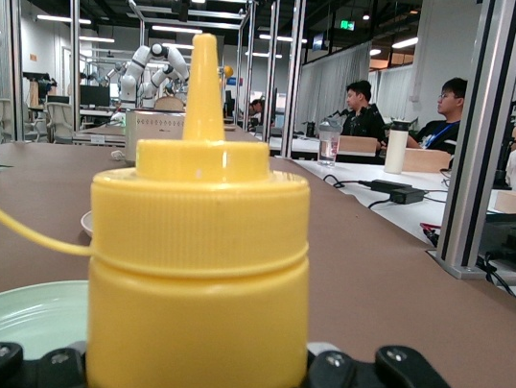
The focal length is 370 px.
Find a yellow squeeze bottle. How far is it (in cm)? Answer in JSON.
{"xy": [198, 289], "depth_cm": 7.9}
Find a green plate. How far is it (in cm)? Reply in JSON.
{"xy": [39, 317], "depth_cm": 32.0}
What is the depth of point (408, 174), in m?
1.510
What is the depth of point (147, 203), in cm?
7.9
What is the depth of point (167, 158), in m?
0.085
